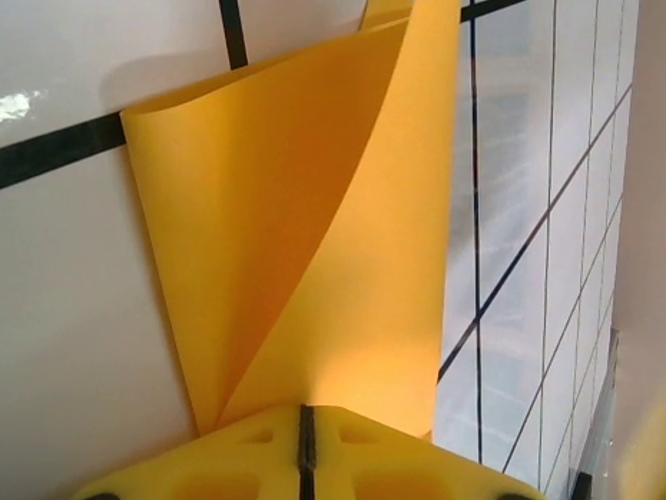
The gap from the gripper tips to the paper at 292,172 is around 0.04 m.
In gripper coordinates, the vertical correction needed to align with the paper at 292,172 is 0.04 m up.
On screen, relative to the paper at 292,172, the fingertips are lower.
